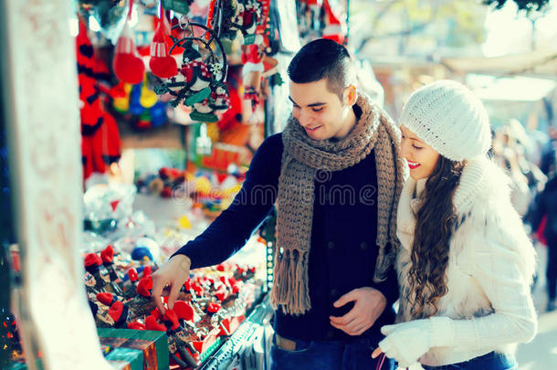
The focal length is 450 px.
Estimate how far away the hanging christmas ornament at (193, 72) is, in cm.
166.4
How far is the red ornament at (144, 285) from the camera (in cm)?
184.9
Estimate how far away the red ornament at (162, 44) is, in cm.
172.1
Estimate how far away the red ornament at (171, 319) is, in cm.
173.4
